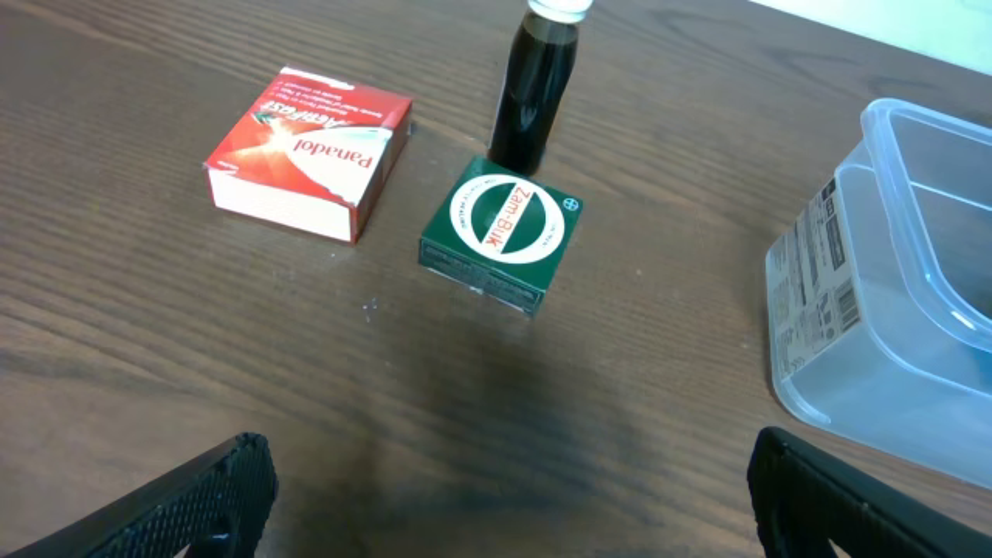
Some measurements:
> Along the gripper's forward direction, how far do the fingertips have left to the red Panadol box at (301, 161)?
~6.4 inches
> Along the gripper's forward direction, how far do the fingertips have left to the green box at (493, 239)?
~5.8 inches
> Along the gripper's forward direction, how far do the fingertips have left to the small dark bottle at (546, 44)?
~7.4 inches
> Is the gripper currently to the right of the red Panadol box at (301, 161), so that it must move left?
yes
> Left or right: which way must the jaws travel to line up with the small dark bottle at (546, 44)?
right
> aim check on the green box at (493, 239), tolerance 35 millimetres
yes
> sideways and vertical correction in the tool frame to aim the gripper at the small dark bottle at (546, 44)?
right 0.9 inches, up 2.7 inches
